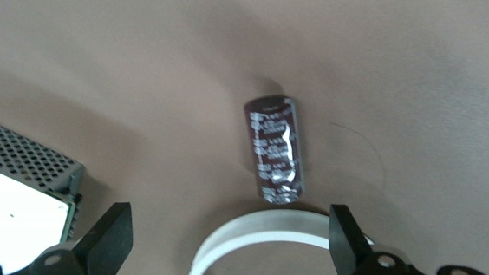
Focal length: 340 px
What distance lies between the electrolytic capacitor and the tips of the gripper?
about 5.0 cm
